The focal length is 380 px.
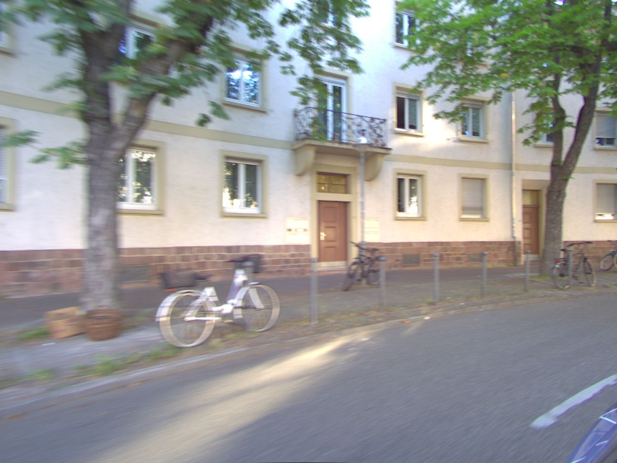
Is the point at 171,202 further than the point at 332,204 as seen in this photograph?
No

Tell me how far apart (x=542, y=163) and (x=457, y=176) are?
13.8ft

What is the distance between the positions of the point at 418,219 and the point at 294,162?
17.2 ft

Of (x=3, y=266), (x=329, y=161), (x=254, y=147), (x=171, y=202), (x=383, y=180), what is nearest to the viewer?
(x=3, y=266)

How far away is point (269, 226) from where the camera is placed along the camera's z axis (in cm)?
1130

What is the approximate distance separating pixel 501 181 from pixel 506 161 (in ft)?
2.71

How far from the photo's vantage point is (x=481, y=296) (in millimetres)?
8442

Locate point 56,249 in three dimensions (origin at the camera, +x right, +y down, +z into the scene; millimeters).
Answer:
(-5378, 372, 8118)

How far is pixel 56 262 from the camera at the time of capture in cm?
812

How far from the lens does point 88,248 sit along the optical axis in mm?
5612

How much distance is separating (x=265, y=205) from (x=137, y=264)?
383cm

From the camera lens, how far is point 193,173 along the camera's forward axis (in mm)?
10096

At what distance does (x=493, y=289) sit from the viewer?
9.61 m

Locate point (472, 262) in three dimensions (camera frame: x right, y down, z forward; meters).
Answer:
(6.29, 1.14, 14.80)

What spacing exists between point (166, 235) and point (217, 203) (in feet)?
5.30

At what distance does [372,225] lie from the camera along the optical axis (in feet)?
43.3

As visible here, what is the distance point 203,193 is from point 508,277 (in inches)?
358

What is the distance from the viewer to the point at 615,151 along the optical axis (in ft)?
54.4

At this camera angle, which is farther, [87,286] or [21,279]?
[21,279]

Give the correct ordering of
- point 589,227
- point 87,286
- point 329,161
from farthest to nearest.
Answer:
point 589,227
point 329,161
point 87,286

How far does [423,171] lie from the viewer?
556 inches

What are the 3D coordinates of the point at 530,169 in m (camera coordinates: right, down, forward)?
(9.12, -2.47, 15.78)

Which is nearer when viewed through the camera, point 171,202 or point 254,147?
point 171,202
